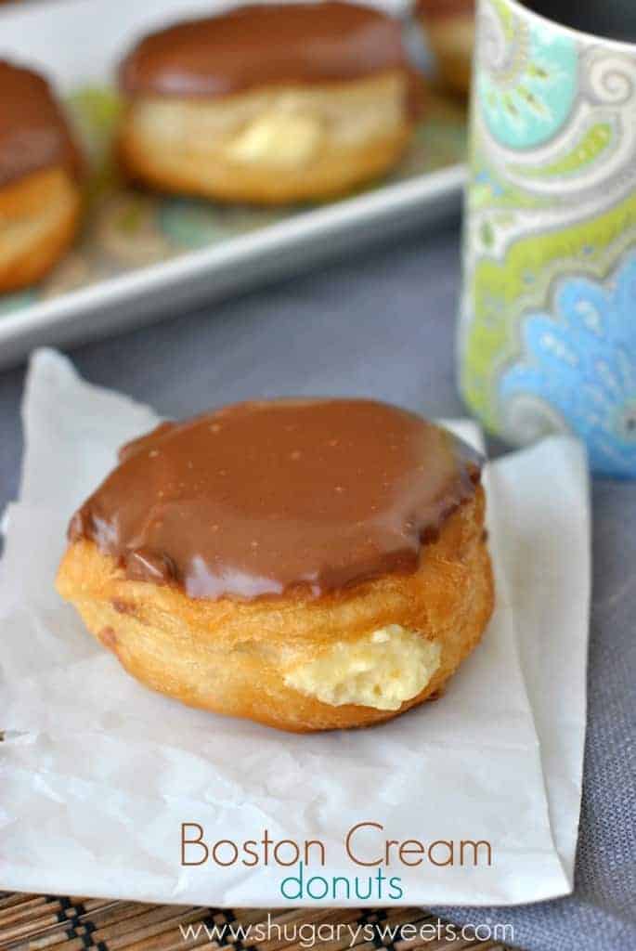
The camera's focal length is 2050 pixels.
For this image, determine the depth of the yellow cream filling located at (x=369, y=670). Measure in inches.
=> About 15.2 inches
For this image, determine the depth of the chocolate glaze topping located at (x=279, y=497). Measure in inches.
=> About 15.5 inches
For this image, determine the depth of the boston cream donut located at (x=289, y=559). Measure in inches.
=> About 15.0 inches
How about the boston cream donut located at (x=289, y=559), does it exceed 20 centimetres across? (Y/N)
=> N
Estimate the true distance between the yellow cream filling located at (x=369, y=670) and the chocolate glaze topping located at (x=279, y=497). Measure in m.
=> About 0.038 metres
